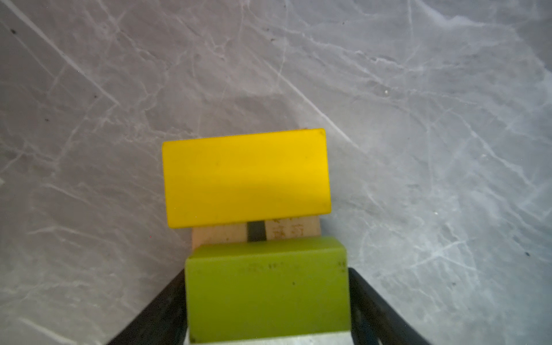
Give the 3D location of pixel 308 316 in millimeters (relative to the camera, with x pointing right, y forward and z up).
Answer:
(14, 70, -50)

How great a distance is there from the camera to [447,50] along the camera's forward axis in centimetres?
10.2

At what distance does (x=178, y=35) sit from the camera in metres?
0.100

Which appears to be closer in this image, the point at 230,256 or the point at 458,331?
the point at 230,256

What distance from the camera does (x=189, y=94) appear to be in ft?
0.329

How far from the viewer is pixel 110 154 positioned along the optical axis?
10.0cm

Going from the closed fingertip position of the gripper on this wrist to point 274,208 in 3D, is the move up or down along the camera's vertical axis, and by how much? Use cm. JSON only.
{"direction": "up", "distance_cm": 3.7}

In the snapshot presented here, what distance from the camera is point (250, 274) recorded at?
7.0 centimetres

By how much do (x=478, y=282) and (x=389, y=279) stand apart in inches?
1.88

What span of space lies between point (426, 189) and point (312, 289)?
0.081 metres

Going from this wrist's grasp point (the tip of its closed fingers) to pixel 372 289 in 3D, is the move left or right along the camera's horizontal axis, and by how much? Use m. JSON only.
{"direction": "right", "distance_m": 0.042}

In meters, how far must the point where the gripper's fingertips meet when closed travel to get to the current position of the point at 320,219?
0.039

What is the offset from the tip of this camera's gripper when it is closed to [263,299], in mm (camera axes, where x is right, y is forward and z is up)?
(-1, -24, 7)

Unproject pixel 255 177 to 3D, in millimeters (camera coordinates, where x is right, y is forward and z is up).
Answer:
(-5, 72, -3)

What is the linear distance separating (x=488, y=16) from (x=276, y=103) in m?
0.120

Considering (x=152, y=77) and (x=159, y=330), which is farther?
(x=152, y=77)

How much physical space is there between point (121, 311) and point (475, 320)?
185 mm

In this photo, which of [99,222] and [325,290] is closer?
[325,290]

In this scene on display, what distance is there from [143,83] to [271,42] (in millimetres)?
69

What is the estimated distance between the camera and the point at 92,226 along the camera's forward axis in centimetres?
10.0

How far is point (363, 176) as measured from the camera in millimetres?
101

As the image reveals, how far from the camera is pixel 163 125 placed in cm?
10.0

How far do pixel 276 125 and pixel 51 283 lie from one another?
139 mm

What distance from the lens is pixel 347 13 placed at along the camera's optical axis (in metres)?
0.101

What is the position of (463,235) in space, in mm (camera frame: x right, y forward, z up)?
(103, 102, -33)
